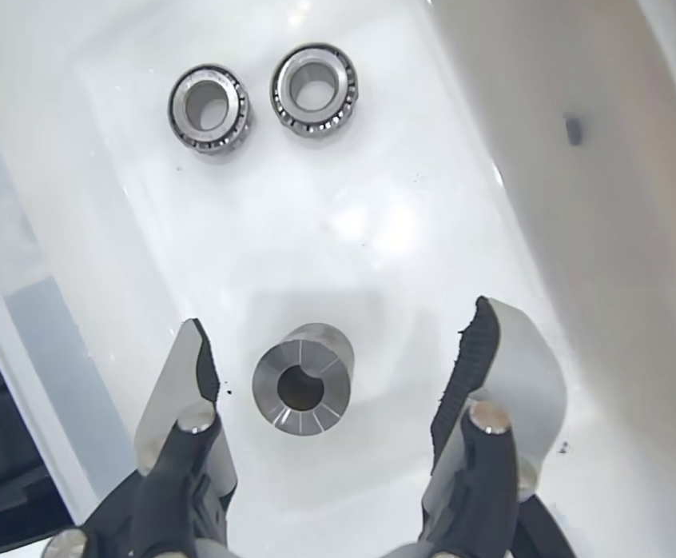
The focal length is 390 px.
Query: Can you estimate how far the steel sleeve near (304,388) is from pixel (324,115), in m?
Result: About 0.115 m apart.
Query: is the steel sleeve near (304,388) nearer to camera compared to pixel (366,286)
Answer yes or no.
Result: yes
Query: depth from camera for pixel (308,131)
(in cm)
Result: 17.3 cm, roughly.
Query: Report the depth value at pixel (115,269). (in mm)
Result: Around 194 mm.
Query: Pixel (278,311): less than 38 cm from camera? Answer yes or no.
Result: yes
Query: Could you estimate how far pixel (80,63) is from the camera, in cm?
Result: 19.4 cm or so.
